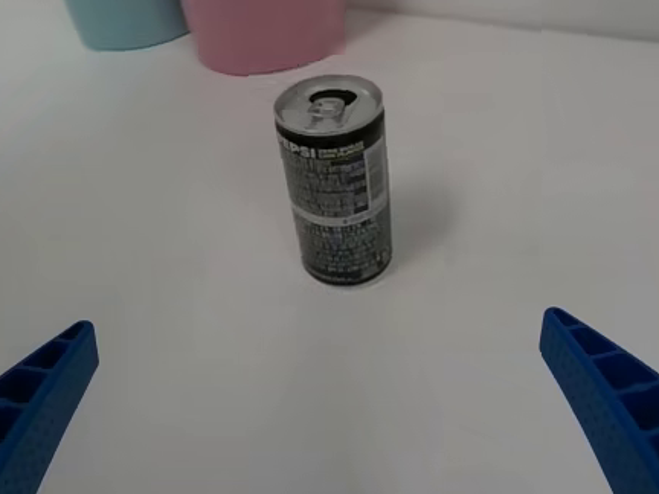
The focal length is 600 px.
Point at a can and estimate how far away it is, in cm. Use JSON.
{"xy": [336, 177], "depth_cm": 27.9}
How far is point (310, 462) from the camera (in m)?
0.248
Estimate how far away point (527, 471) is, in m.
0.235
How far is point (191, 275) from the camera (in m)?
0.345
